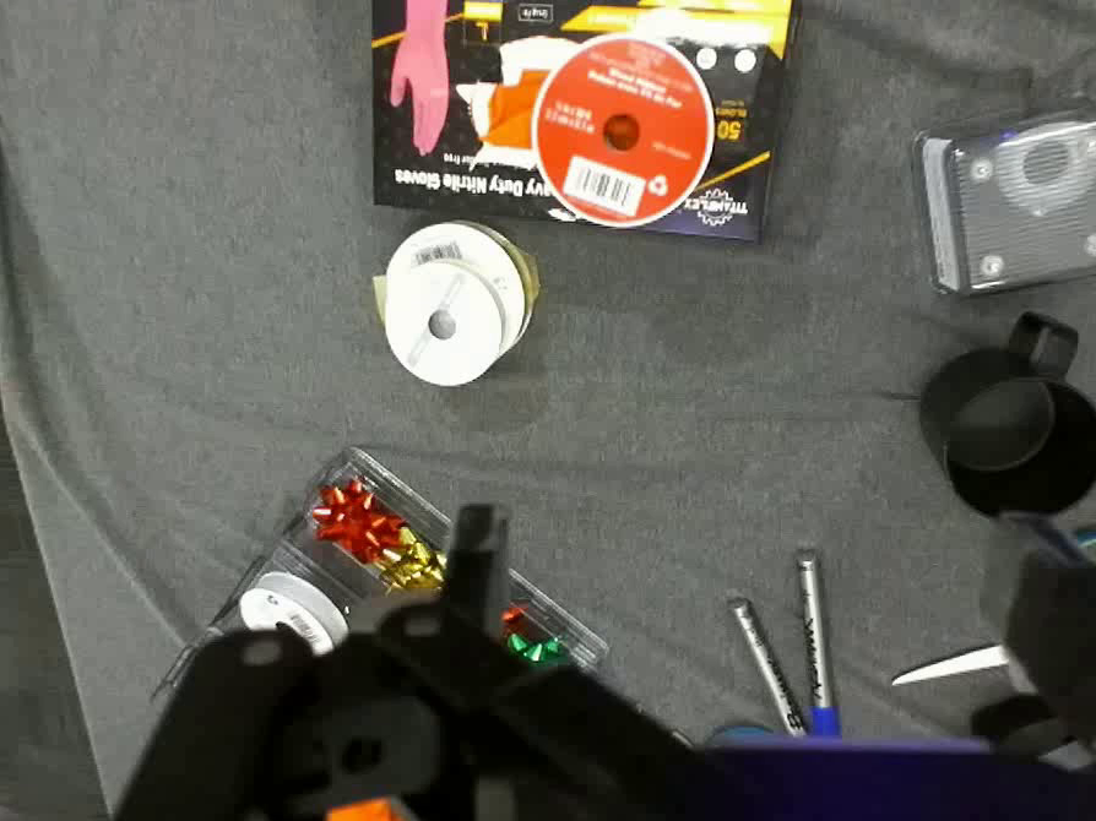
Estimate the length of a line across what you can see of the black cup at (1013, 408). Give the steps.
True size ~ 10.4 cm
Edges: (979, 350), (1070, 505)
Size in pixels = sqrt((1070 - 979)**2 + (505 - 350)**2) = 180 px
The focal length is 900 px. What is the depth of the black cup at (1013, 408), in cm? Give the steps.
Depth = focal length * true size / size in pixels = 900 * 10.4 / 180 = 52.0 cm
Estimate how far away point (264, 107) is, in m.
0.634
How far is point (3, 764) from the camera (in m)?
1.945
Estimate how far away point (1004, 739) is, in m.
0.634
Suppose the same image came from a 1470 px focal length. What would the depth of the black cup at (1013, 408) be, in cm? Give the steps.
Depth = focal length * true size / size in pixels = 1470 * 10.4 / 180 = 84.9 cm
